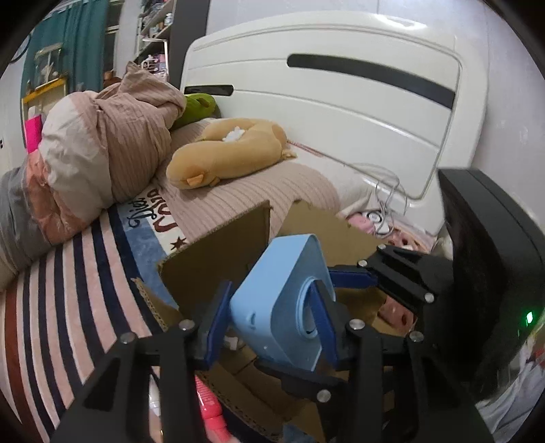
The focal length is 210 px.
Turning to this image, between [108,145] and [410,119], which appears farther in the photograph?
[410,119]

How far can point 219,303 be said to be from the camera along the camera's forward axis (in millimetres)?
90

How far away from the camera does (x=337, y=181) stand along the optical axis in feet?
1.39

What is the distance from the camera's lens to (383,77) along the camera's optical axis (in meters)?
0.37

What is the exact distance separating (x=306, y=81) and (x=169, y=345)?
2.290 feet

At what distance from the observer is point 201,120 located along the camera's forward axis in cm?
68.5

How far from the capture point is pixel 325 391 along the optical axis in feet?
0.26

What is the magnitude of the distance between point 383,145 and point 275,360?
53.9cm

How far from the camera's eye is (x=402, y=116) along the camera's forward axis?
385 mm

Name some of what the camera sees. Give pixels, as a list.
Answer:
- striped sheet [68, 306]

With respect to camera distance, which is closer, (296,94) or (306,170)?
(306,170)

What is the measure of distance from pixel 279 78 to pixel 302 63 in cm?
10.5

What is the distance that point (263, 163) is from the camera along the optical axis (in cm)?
46.2

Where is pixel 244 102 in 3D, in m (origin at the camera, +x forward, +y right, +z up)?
(0.722, -0.111, 0.517)

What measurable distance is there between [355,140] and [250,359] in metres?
0.56

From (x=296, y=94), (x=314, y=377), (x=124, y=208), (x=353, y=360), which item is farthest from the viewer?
(x=296, y=94)

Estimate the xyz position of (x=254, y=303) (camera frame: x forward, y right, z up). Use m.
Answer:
(0.095, -0.008, -0.035)

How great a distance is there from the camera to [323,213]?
0.23 meters
